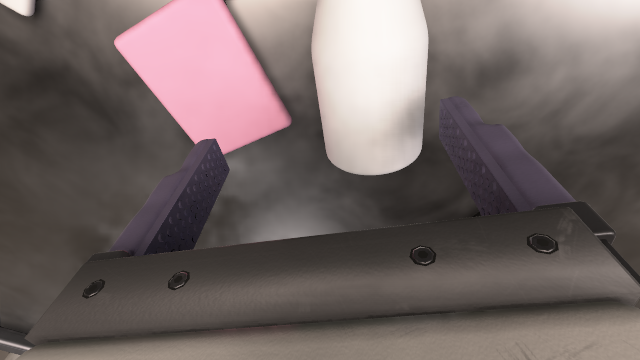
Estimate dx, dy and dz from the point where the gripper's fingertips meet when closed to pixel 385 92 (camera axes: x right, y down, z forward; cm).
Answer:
(2.6, -1.8, -1.4)

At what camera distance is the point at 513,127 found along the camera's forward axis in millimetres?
205

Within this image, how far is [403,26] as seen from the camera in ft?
0.41

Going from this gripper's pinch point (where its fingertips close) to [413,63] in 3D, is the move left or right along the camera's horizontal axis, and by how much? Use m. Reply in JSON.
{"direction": "right", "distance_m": 0.038}

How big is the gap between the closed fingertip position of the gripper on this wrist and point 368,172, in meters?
0.03

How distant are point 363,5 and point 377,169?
7.6 cm

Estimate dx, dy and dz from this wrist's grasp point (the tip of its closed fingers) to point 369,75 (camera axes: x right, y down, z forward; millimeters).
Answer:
(18, -24, -18)

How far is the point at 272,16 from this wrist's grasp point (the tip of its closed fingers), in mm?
78

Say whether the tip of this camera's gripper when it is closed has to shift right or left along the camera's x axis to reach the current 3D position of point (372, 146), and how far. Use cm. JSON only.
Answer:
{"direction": "right", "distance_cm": 2.3}

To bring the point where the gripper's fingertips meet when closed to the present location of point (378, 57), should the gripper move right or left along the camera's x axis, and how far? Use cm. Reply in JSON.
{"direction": "right", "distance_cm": 2.2}

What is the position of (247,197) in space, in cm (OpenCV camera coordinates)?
(-5.9, 1.4, 25.1)

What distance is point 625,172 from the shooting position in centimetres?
22.3

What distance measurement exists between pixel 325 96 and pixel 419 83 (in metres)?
0.04

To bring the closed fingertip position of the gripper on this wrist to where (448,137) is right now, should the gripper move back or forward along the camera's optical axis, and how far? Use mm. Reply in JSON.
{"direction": "back", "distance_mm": 22}

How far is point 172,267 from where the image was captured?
2.73 inches

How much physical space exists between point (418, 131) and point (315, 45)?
67mm

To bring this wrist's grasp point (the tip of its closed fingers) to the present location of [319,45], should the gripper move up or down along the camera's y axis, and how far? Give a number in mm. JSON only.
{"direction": "up", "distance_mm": 39}

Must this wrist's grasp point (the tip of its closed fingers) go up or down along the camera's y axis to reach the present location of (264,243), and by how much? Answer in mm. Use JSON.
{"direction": "down", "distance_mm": 35}

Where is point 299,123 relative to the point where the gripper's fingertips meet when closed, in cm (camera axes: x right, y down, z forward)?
(-1.7, -1.7, 5.8)

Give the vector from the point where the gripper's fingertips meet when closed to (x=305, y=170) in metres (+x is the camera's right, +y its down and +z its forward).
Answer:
(-0.014, 0.014, 0.081)
